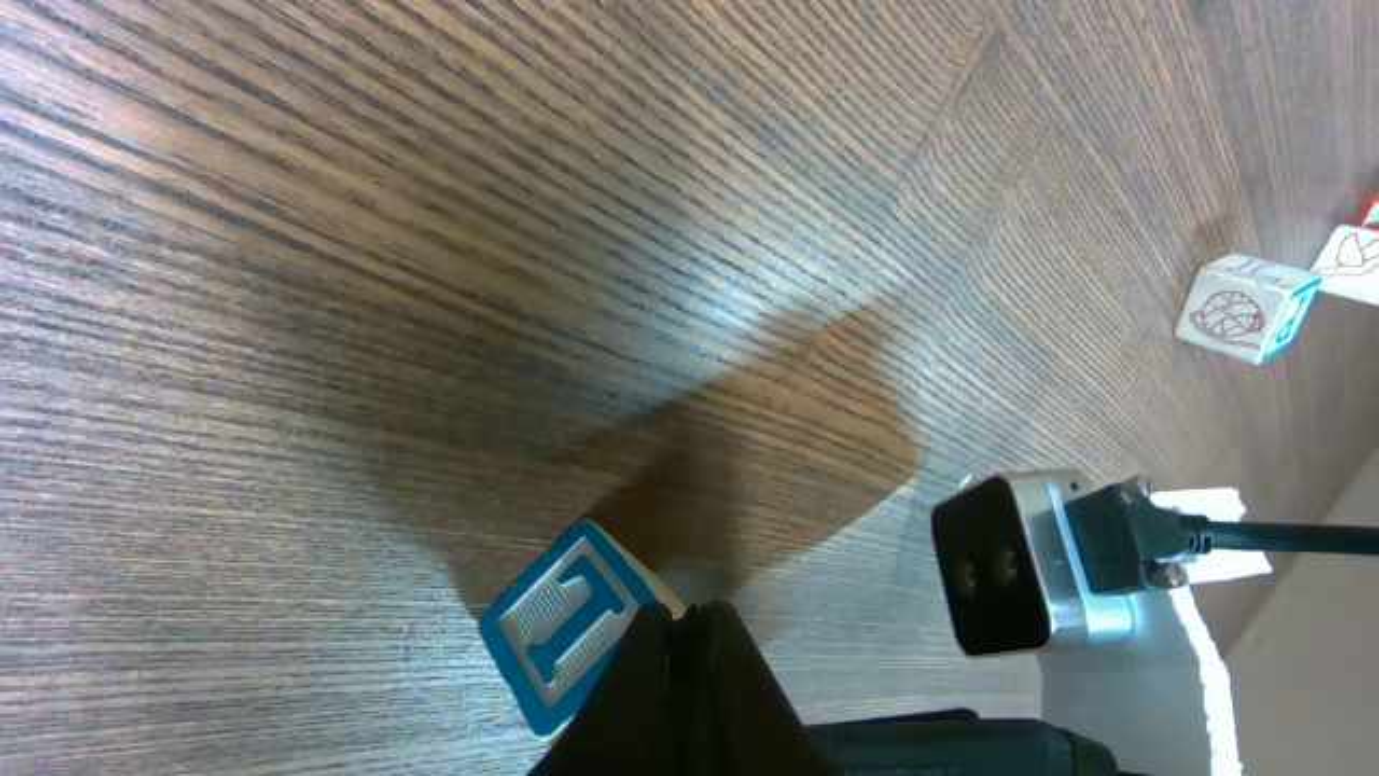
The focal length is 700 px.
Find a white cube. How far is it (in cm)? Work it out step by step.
Position in the image: (1252, 294)
Edge pixels: (1232, 354), (1263, 262)
Size in pixels = sqrt((1263 - 1232)^2 + (354 - 262)^2) = 97 px
Actual size: about 3.6 cm
Depth = focal length * actual size / size in pixels = 700 * 3.6 / 97 = 26.0 cm
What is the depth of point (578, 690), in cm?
11.4
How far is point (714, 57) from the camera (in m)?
0.112
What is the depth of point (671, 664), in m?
0.080
